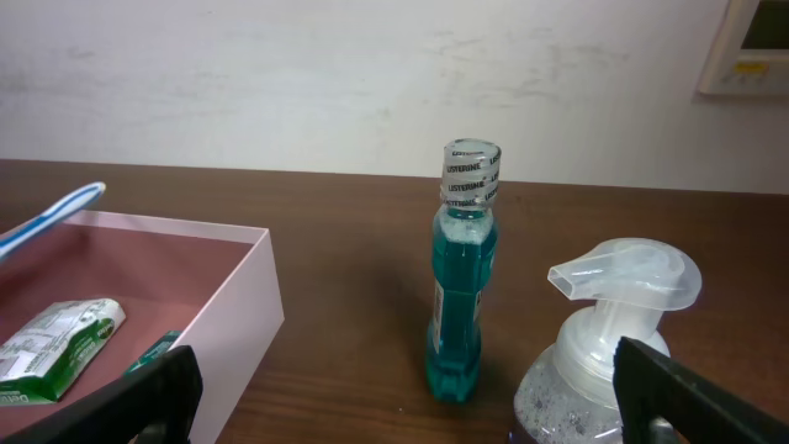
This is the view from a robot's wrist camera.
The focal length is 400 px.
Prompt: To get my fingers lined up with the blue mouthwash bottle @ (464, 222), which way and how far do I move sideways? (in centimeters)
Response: Estimate: 3.9cm right.

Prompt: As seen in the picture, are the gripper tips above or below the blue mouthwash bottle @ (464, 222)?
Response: In the picture, the gripper tips are below the blue mouthwash bottle @ (464, 222).

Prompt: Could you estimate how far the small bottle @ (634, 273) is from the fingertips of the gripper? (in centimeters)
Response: My estimate: 9.7cm.

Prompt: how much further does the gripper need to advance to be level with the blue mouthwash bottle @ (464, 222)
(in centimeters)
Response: Roughly 12.5cm ahead of the tips.

